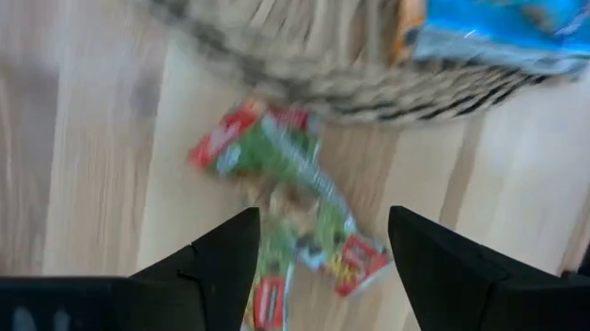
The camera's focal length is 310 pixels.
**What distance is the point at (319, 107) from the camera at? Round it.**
approximately 6 in

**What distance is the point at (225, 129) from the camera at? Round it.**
approximately 5 in

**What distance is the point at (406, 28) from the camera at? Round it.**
approximately 6 in

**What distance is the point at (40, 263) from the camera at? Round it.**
approximately 6 in

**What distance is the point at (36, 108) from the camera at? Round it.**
approximately 5 in

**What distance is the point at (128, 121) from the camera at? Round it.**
approximately 6 in

